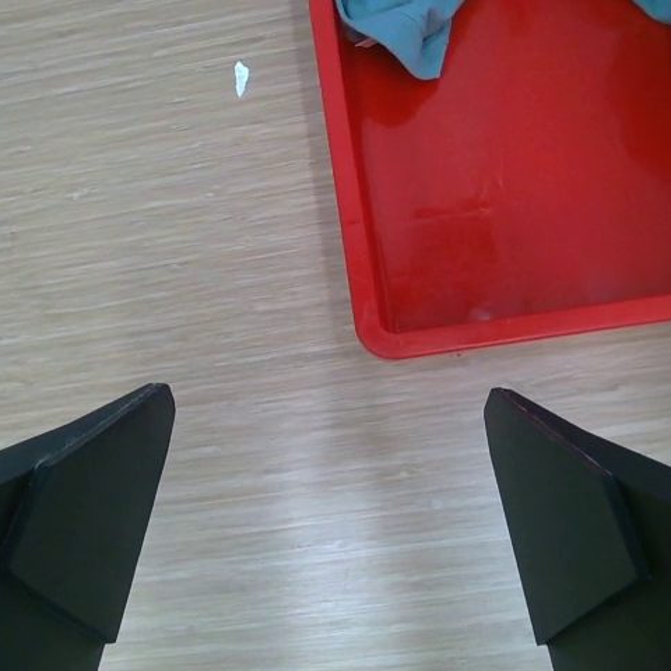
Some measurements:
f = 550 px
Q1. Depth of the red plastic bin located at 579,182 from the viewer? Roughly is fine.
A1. I'd say 36 cm.

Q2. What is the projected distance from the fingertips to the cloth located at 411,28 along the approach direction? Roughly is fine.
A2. About 29 cm along the axis.

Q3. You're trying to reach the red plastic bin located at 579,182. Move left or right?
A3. I'd say right.

